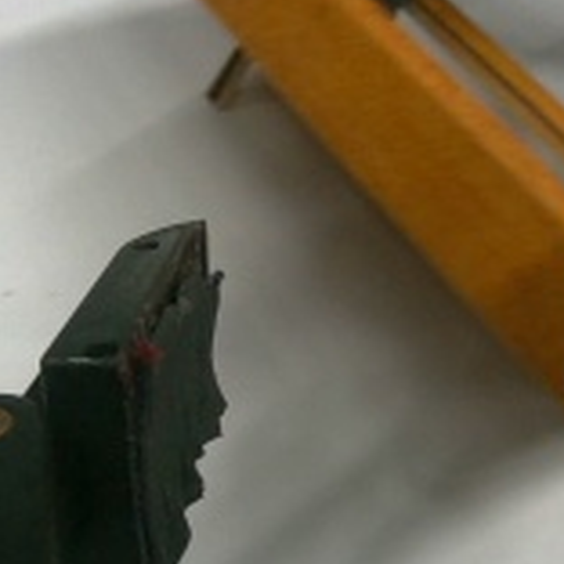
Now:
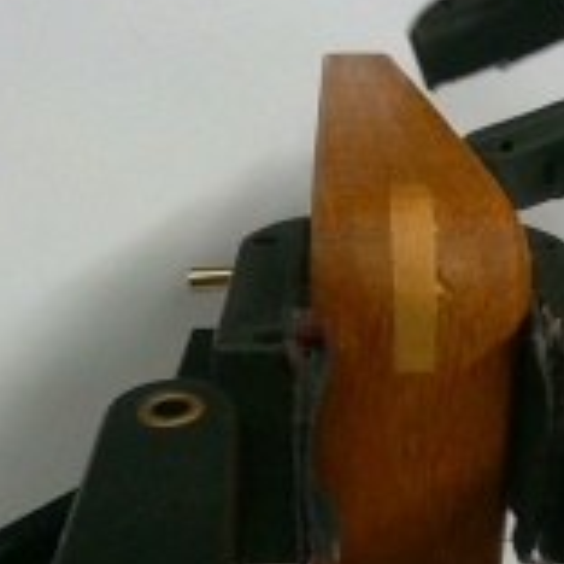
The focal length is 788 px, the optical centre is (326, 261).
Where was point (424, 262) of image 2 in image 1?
moved
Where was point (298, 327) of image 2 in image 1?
on the gripper
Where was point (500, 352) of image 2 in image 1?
on the gripper
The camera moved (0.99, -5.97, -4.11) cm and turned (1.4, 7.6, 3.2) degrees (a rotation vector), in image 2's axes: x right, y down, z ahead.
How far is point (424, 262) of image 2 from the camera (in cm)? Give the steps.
Match in image 1: it moved, so can't triangulate
Depth by eye ~ 8.1 cm
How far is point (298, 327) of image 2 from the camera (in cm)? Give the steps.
Match in image 1: it moves with the camera, so can't triangulate
Depth by eye ~ 8.2 cm
